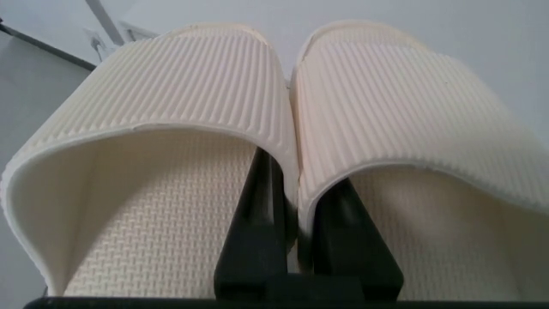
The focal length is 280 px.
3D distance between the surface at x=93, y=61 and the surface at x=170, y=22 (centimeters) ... 67
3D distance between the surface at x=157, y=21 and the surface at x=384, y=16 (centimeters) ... 32
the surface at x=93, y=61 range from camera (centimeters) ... 90
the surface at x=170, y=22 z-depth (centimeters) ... 40
